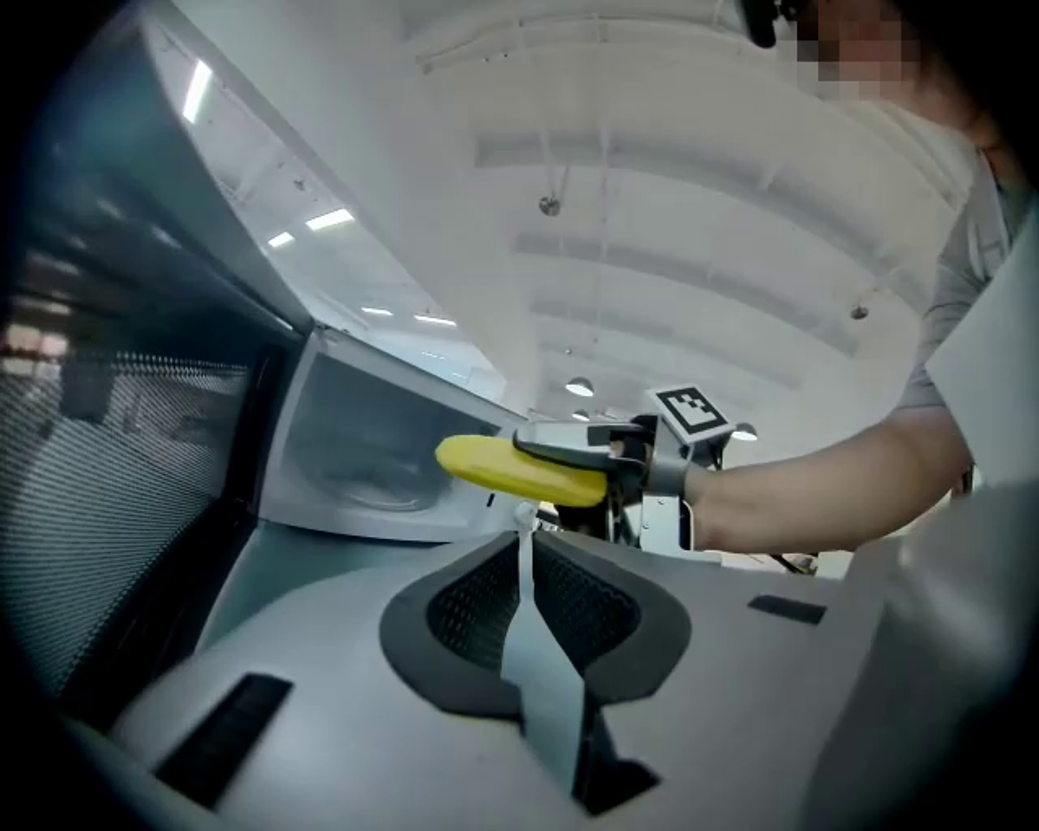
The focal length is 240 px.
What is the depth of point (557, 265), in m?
3.378
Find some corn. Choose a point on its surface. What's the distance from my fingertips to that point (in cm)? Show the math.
Where the fingertips would meet: pixel (538, 526), depth ≈ 11.0 cm
Corn: pixel (512, 471), depth ≈ 19.0 cm
Ahead = object depth - fingertip depth = 19.0 - 11.0 = 8.0 cm
Right of the fingertips ≈ -1.6 cm
Down from the fingertips ≈ -0.8 cm
Distance = √(ahead² + right² + down²) = √(8.0² + (-1.6)² + (-0.8)²) = 8.2 cm
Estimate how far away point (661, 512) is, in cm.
16.6
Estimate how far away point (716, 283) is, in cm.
256.7
